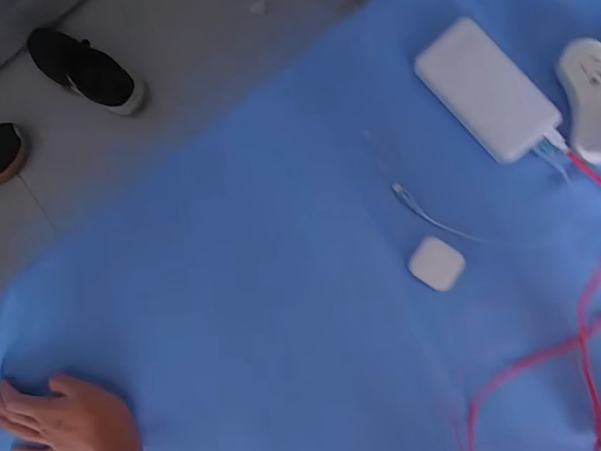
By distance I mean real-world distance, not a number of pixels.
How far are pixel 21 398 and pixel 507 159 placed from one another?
1.851 ft

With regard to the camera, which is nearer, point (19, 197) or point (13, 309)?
point (13, 309)

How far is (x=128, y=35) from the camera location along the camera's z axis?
0.898 m

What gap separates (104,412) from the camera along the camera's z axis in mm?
441

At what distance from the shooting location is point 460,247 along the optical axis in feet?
1.505

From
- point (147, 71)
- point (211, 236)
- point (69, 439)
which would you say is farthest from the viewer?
point (147, 71)

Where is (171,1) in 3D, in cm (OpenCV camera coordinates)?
(-26.7, -46.2, 90.5)

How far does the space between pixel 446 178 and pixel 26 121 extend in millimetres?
903

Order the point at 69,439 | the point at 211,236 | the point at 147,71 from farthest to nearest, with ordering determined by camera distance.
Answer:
1. the point at 147,71
2. the point at 211,236
3. the point at 69,439

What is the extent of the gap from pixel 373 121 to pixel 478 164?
0.376ft

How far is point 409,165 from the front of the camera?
1.560 feet

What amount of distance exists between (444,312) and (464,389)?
77mm

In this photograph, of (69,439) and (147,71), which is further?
(147,71)

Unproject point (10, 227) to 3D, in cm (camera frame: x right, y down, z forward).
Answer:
(-65.0, 0.4, 95.6)

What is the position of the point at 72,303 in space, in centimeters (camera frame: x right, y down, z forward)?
(-26.1, 9.0, 49.3)

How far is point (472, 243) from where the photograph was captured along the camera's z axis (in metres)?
0.457

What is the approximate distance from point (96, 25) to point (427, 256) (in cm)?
80.5

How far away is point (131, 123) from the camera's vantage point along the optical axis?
0.955 metres

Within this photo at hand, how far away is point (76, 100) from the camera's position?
0.940m

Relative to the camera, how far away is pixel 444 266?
0.459m

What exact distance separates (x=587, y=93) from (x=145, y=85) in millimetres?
802

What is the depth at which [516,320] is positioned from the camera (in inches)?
17.83

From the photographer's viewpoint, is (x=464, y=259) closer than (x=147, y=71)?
Yes
